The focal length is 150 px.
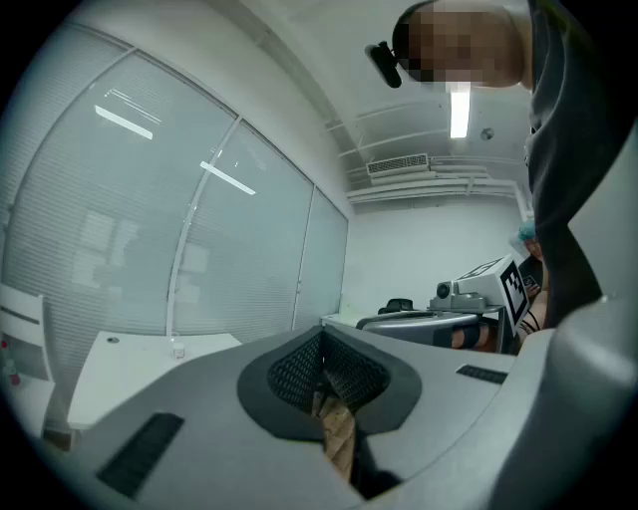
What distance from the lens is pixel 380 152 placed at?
2.097 metres

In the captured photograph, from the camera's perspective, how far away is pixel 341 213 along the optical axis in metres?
2.297

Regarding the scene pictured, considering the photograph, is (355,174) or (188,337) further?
(355,174)

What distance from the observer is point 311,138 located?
1609 millimetres

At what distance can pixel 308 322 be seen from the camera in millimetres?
1614

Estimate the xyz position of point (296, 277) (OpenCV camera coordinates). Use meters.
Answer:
(-0.213, 0.234, 1.465)

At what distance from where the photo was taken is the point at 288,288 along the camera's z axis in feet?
4.518

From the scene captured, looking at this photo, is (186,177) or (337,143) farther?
(337,143)

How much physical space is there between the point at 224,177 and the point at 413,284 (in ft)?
7.963

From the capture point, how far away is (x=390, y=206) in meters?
2.418

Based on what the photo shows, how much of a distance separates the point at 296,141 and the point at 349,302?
7.137 feet

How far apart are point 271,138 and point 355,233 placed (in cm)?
188.1

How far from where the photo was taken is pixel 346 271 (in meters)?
2.367

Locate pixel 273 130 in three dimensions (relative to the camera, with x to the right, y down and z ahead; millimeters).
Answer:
(-413, -1143, 1138)

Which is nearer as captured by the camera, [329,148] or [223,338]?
[223,338]

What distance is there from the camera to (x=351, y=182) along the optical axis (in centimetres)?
262.9

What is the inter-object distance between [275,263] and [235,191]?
0.648 meters
